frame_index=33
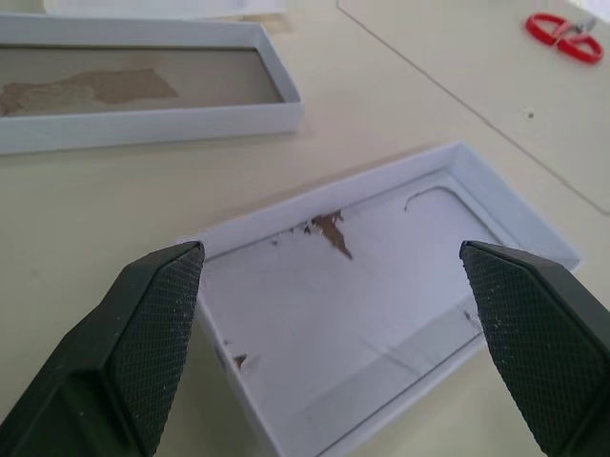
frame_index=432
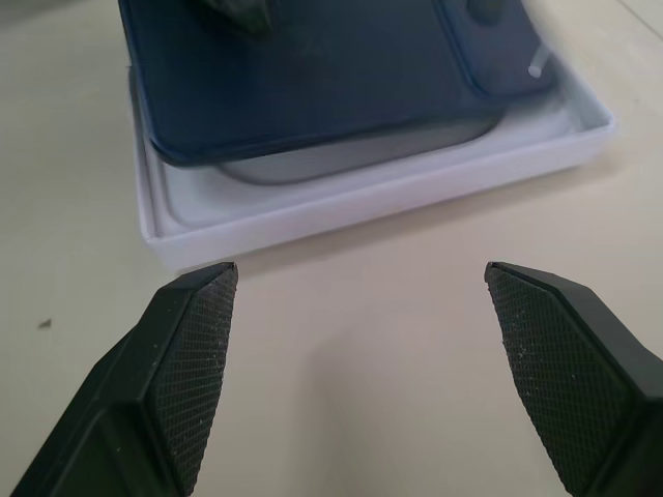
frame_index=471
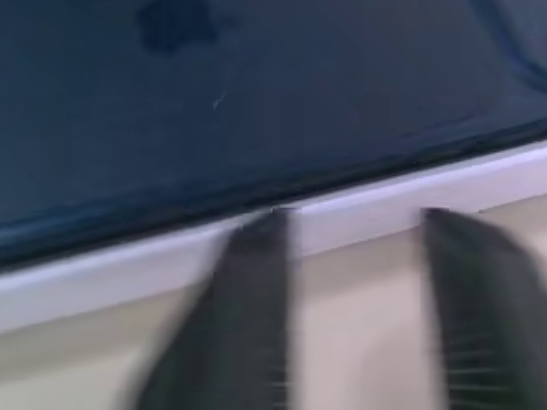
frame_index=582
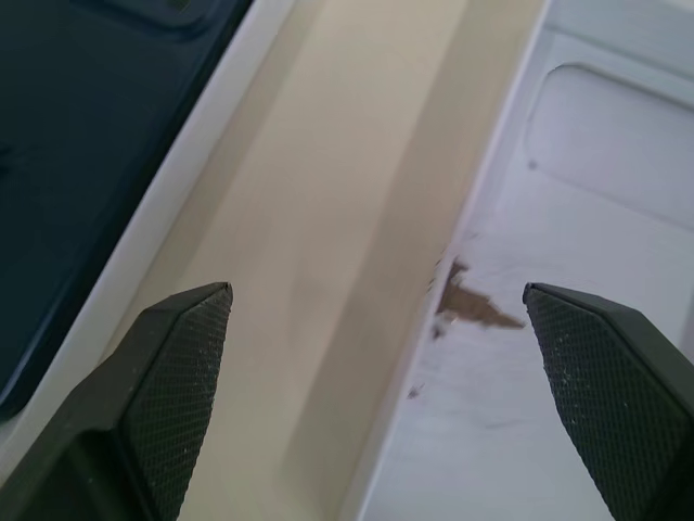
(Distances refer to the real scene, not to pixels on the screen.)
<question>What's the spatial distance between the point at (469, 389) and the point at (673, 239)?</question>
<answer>Somewhere around 3.9 inches.</answer>
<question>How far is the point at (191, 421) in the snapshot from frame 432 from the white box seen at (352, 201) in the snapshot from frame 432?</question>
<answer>approx 4.2 inches</answer>
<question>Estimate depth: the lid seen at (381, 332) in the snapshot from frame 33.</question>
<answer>Somewhere near 7.0 inches.</answer>
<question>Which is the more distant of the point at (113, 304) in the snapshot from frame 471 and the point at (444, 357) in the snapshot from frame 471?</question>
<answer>The point at (113, 304) in the snapshot from frame 471, it's more distant.</answer>
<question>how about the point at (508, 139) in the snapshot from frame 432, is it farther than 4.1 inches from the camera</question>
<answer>yes</answer>
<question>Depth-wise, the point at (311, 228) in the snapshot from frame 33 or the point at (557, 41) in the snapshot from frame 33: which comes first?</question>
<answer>That would be the point at (311, 228) in the snapshot from frame 33.</answer>
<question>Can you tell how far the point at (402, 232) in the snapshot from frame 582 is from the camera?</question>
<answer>6.3 inches, roughly.</answer>
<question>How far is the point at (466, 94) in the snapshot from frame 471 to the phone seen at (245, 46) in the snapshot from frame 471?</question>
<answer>Just about 1.6 inches.</answer>
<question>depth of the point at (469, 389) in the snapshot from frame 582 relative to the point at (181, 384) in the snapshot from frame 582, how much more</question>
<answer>I'd say 3.0 inches.</answer>
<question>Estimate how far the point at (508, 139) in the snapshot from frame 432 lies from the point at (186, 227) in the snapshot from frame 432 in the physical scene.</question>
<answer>About 5.6 inches apart.</answer>
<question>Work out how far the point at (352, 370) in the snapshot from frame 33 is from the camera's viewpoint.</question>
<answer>Depth: 6.4 inches.</answer>
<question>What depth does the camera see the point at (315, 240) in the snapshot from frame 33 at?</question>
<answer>8.0 inches or so.</answer>
